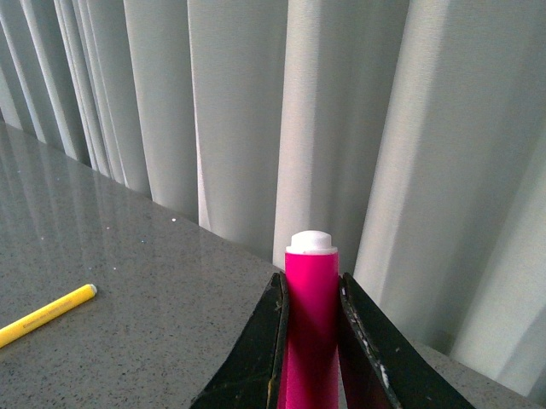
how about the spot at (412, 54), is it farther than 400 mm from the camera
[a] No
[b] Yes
[a]
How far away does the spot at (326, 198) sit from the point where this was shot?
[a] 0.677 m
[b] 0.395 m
[b]
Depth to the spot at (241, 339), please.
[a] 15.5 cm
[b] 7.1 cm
[b]
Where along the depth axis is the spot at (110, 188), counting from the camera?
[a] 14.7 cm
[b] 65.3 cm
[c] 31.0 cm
[b]
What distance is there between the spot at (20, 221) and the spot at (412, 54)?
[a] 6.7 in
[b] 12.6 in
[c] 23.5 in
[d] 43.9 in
[c]
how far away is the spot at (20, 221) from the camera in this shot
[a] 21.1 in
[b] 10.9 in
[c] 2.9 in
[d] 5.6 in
[a]
